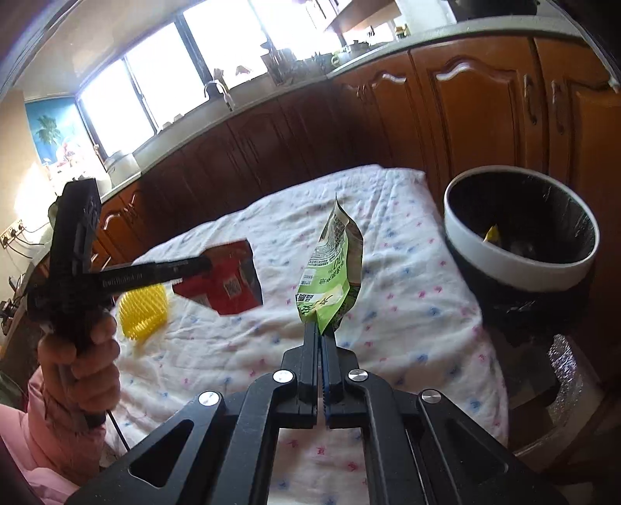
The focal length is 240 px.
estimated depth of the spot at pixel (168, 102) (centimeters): 144.3
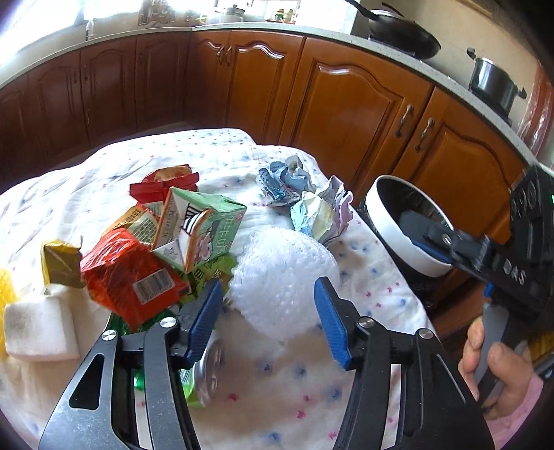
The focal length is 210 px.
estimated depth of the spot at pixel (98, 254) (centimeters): 11.1
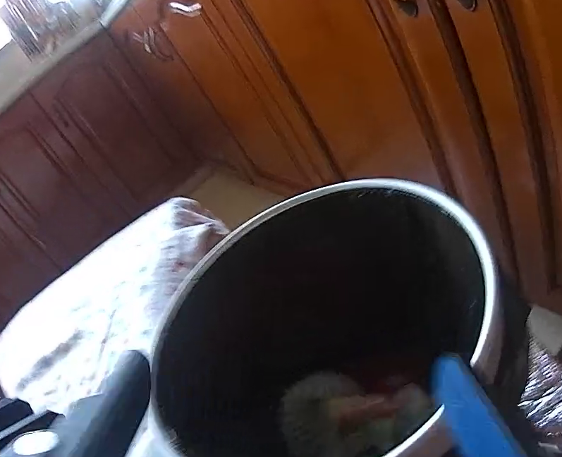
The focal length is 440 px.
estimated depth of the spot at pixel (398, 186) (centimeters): 24.4
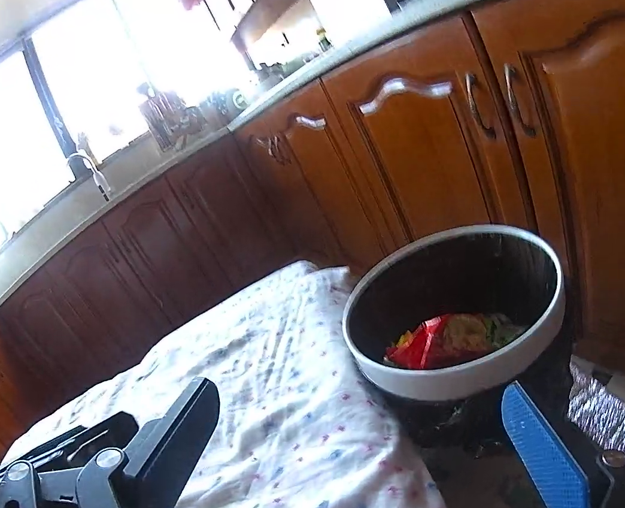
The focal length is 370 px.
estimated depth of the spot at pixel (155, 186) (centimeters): 148.0
